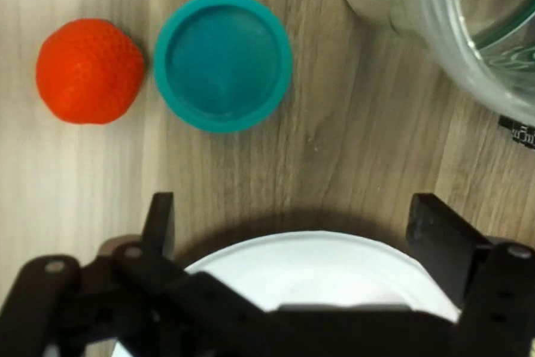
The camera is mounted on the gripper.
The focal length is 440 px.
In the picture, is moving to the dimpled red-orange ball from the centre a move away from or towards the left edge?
Towards
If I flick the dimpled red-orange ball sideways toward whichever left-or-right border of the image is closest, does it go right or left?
Left
